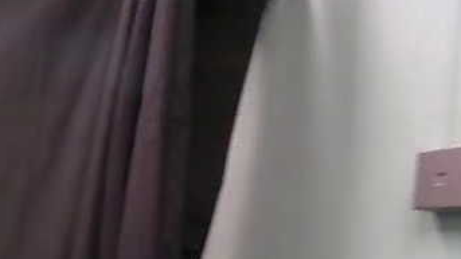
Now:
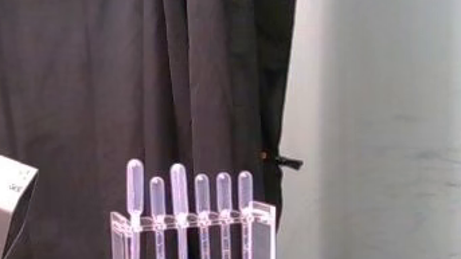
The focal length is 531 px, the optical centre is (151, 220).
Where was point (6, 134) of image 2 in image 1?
out of view
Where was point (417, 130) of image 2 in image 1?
out of view
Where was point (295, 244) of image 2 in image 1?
out of view
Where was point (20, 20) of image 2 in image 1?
out of view
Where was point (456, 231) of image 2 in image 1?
out of view
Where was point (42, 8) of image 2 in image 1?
out of view
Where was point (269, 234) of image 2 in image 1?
out of view
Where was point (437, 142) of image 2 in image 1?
out of view
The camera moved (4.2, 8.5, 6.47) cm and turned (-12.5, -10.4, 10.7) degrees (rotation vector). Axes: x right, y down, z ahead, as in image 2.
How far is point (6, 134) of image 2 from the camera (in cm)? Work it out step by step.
Same point in image 1: out of view, so can't triangulate
Estimated depth ~ 116.3 cm
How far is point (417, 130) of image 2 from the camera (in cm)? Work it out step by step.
Same point in image 1: out of view, so can't triangulate
Estimated depth ~ 91.0 cm
